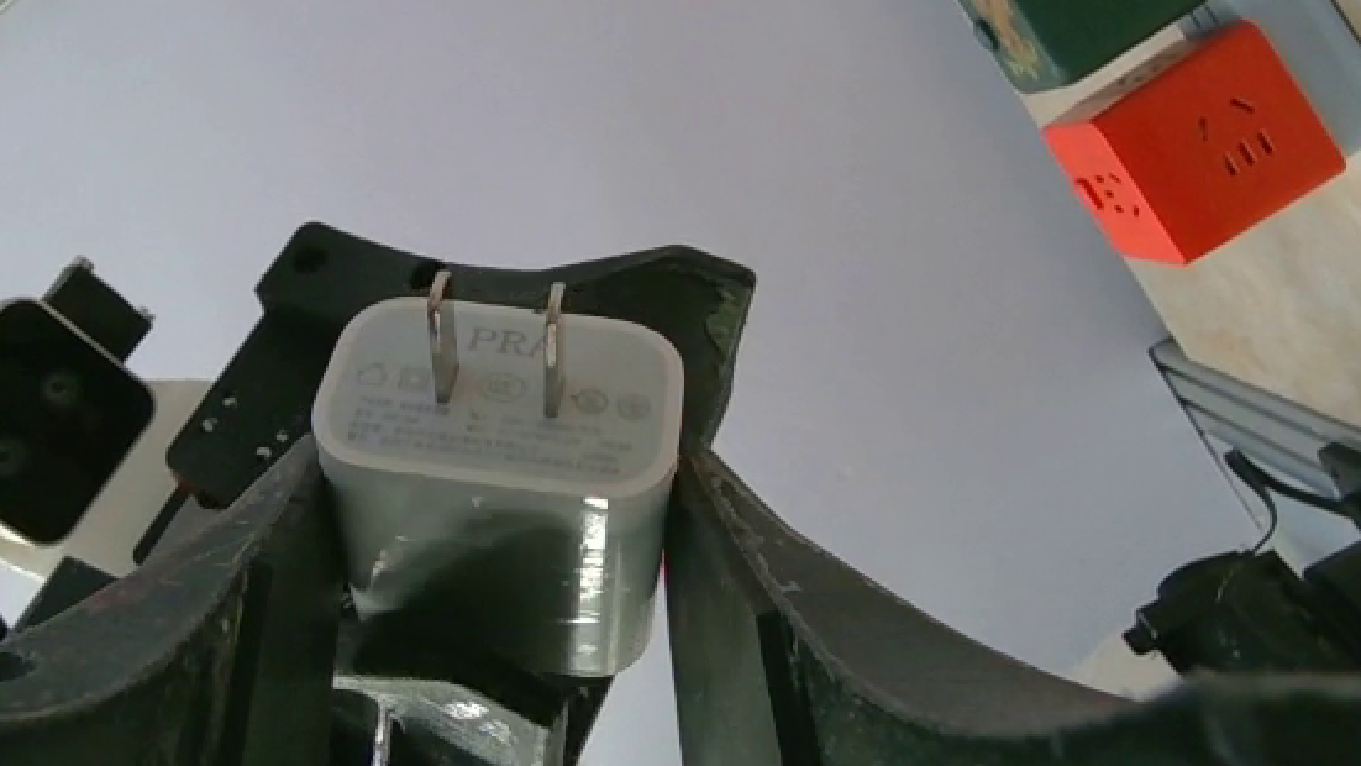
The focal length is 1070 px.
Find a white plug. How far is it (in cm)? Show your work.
Position in the image: (500, 450)
Endpoints: (318, 440), (669, 497)
Apparent size = sqrt((669 - 318)**2 + (497 - 440)**2) = 356 px
Actual size ~ 3.9 cm
Distance from the camera = focal length * actual size / apparent size = 1070 * 3.9 / 356 = 11.7 cm
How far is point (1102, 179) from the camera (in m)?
0.38
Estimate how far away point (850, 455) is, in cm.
80.8
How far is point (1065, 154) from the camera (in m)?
0.39
